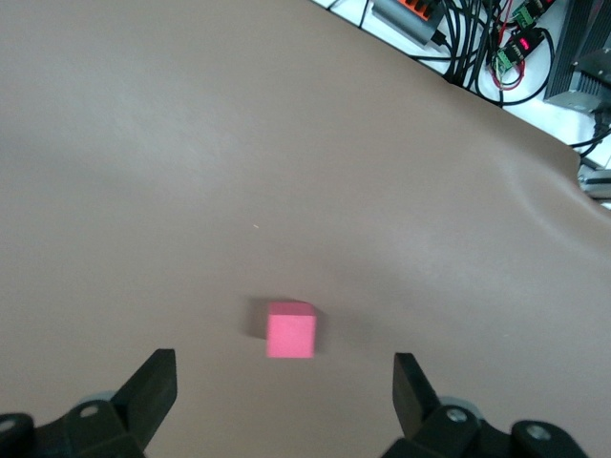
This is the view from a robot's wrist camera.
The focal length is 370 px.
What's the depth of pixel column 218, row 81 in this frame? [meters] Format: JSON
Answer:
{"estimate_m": 0.511}
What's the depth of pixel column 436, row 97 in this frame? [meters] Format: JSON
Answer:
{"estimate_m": 0.544}
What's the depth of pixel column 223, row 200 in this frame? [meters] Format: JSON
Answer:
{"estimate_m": 0.527}
